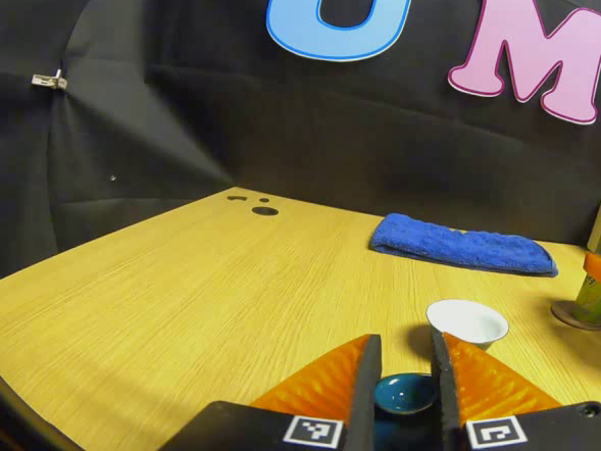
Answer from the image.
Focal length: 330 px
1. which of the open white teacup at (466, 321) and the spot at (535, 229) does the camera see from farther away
It would be the spot at (535, 229).
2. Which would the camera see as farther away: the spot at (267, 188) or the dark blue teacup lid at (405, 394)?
Farther: the spot at (267, 188)
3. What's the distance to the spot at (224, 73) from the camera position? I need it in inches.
24.4 inches or so.
